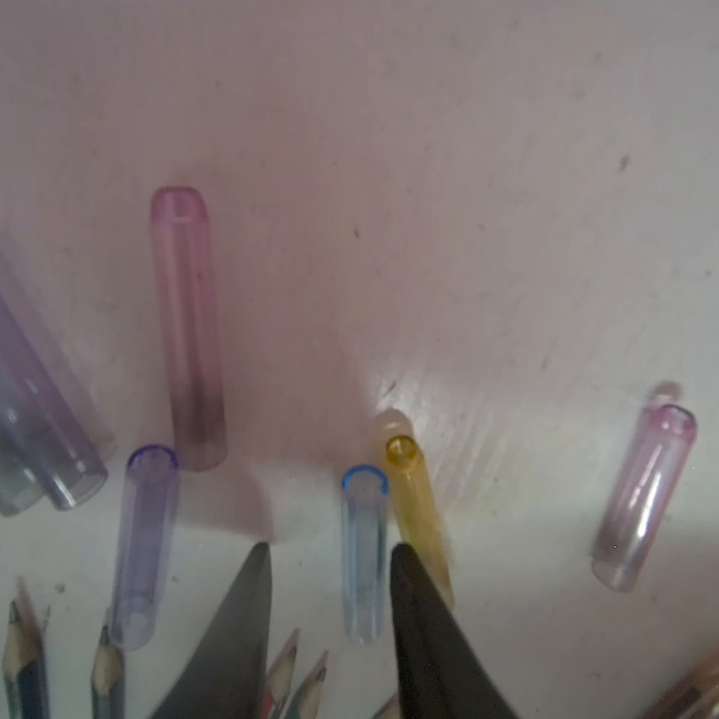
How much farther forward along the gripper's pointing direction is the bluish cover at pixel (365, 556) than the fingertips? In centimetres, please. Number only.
1.0
